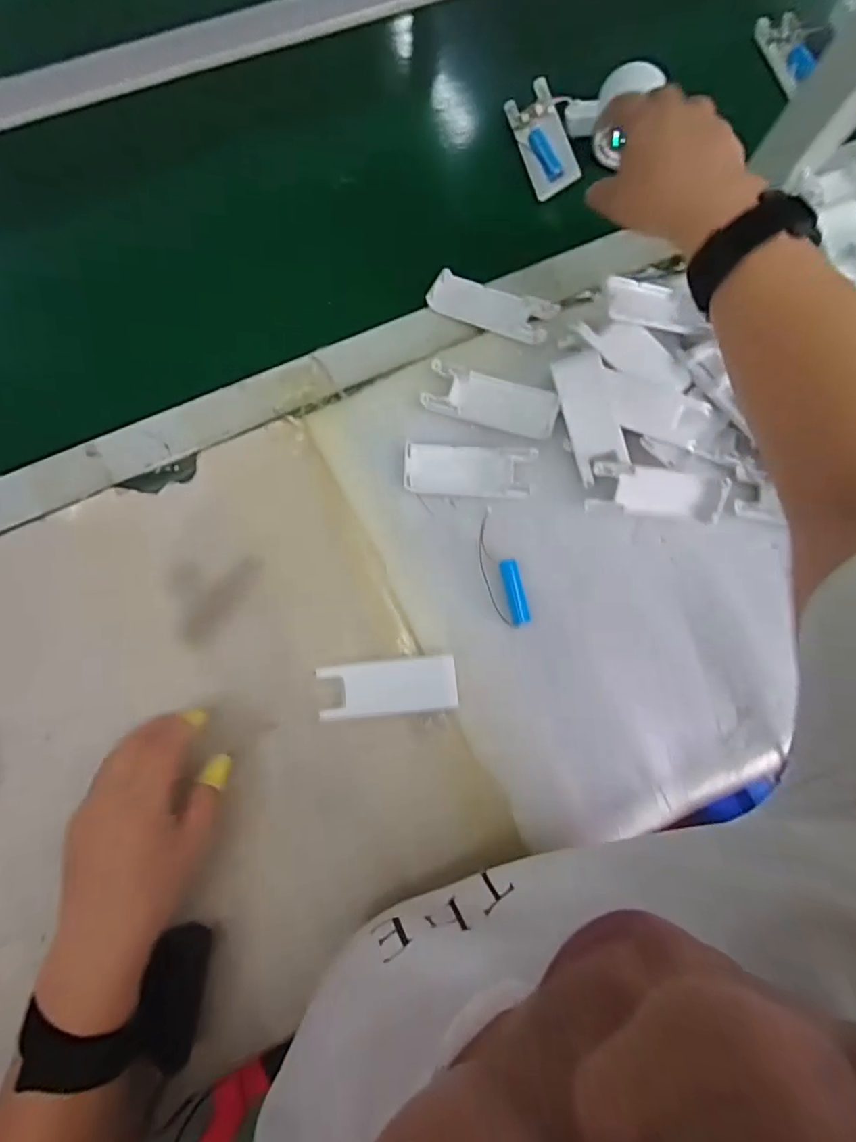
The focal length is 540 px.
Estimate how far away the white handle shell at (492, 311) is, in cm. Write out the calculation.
Edges: (426, 294), (548, 333)
True size ~ 10.7 cm
Size in pixels = sqrt((548 - 426)**2 + (333 - 294)**2) = 128 px
Distance from the camera = focal length * true size / size in pixels = 540 * 10.7 / 128 = 45.1 cm
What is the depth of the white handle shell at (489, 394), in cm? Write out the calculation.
Edges: (421, 394), (552, 432)
True size ~ 11.0 cm
Size in pixels = sqrt((552 - 421)**2 + (432 - 394)**2) = 136 px
Distance from the camera = focal length * true size / size in pixels = 540 * 11.0 / 136 = 43.7 cm
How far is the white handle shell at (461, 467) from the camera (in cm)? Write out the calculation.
Edges: (403, 472), (529, 478)
True size ~ 10.0 cm
Size in pixels = sqrt((529 - 403)**2 + (478 - 472)**2) = 126 px
Distance from the camera = focal length * true size / size in pixels = 540 * 10.0 / 126 = 42.9 cm
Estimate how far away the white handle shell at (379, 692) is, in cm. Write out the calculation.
Edges: (318, 680), (455, 669)
True size ~ 10.3 cm
Size in pixels = sqrt((455 - 318)**2 + (680 - 669)**2) = 137 px
Distance from the camera = focal length * true size / size in pixels = 540 * 10.3 / 137 = 40.6 cm
